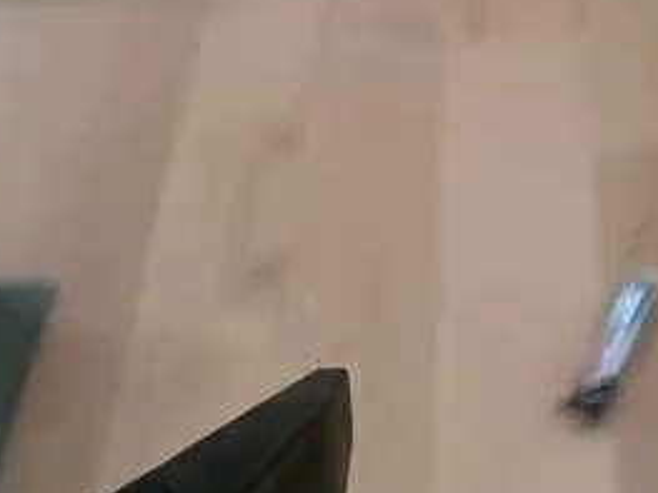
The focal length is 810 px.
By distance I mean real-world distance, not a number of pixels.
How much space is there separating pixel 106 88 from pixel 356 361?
0.149 meters

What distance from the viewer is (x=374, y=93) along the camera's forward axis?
0.268 metres

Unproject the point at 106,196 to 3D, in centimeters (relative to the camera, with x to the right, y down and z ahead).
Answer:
(-7.0, -1.6, 28.3)

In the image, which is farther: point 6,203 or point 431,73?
point 6,203

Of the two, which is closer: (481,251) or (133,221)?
(481,251)

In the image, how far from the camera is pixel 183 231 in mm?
265

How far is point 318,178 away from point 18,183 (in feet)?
0.353

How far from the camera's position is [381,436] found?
0.690ft

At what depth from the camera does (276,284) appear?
244mm

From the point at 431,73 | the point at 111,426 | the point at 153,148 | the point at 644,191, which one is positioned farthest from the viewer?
the point at 153,148

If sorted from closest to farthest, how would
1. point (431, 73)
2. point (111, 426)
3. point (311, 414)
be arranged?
point (311, 414) → point (111, 426) → point (431, 73)

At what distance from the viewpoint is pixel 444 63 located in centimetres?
26.5

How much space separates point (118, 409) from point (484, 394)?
104mm

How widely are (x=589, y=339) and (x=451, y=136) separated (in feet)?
0.262

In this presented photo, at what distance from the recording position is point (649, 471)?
0.599ft

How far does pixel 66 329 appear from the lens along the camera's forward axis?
0.261m

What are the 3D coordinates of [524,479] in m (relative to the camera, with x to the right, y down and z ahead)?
(0.048, 0.057, 0.192)

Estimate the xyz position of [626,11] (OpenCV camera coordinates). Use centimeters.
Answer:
(9.6, -7.7, 25.1)

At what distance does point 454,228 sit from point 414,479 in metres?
0.072

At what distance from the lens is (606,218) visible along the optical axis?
0.717ft

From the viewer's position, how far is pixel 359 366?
0.222m

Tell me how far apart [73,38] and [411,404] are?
0.662ft

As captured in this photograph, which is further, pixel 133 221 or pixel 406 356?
pixel 133 221
